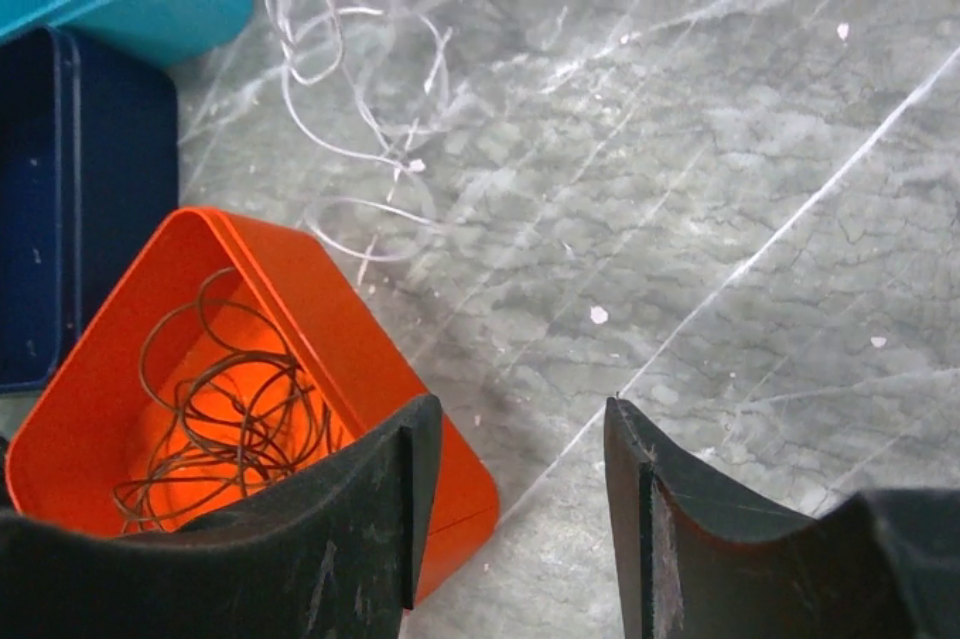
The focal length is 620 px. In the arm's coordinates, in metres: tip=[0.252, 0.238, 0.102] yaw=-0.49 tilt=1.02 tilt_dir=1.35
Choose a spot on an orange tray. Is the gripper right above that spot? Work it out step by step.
Orange tray: at (86, 438)
Going straight down, the gripper lands at: (630, 405)
Offset right in the picture: about -0.288 m
Offset up in the picture: about -0.020 m
Picture right, in the arm's axes = (cos(yaw), sin(yaw)) = (cos(-0.49), sin(-0.49)) = (0.882, -0.471)
Picture up, in the arm's axes = (-sin(yaw), cos(yaw)) = (0.471, 0.882)
Move = offset right * picture right + offset up * picture up = -0.288 * (0.882, -0.471) + (-0.020) * (0.471, 0.882) = (-0.263, 0.118) m
Goal = tip + move = (0.252, 0.238) + (-0.263, 0.118) = (-0.011, 0.356) m
Distance to move = sqrt((-0.263)^2 + 0.118^2) = 0.288 m
Lined up (within 0.02 m)? 0.288 >= 0.02, so no
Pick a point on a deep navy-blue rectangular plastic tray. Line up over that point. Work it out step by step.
Deep navy-blue rectangular plastic tray: at (61, 191)
Going straight down, the gripper lands at: (630, 405)
Offset right in the picture: about -0.259 m
Offset up in the picture: about 0.100 m
Picture right, in the arm's axes = (cos(yaw), sin(yaw)) = (cos(-0.49), sin(-0.49)) = (0.882, -0.471)
Picture up, in the arm's axes = (-sin(yaw), cos(yaw)) = (0.471, 0.882)
Move = offset right * picture right + offset up * picture up = -0.259 * (0.882, -0.471) + 0.100 * (0.471, 0.882) = (-0.181, 0.210) m
Goal = tip + move = (0.252, 0.238) + (-0.181, 0.210) = (0.071, 0.448) m
Distance to move = sqrt((-0.181)^2 + 0.210^2) = 0.277 m
Already lined up (within 0.02 m)? 0.277 >= 0.02, so no
